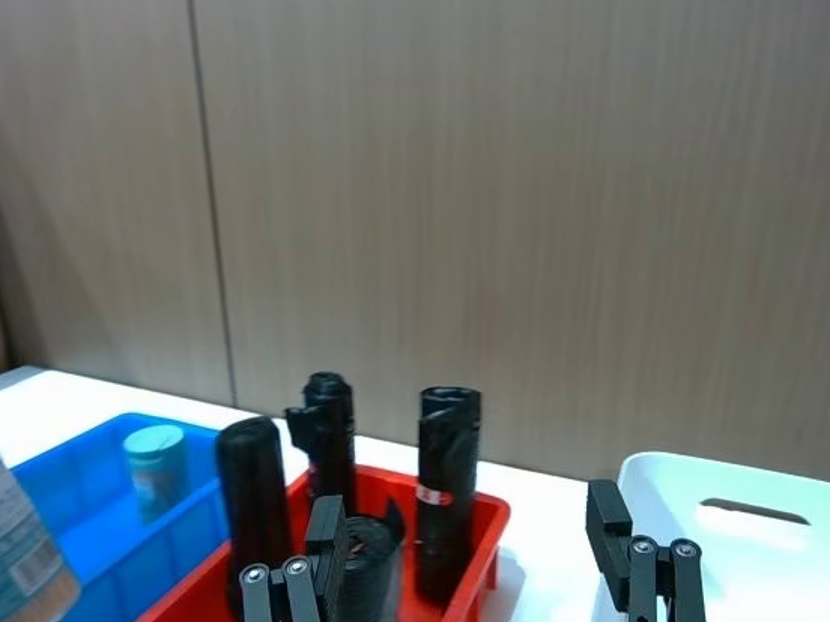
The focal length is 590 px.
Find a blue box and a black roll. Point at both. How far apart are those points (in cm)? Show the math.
Blue box: pixel (127, 561), depth ≈ 39.8 cm
Black roll: pixel (450, 418), depth ≈ 41.2 cm
Offset in the image plane ≈ 23.9 cm
Depth offset = 41.2 - 39.8 = 1.4 cm
Distance = sqrt(offset in the image plane^2 + depth offset^2) = sqrt(23.9^2 + 1.4^2) = 23.9 cm
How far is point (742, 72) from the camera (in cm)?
46.2
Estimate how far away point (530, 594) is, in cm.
46.7
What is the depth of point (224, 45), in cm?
60.9
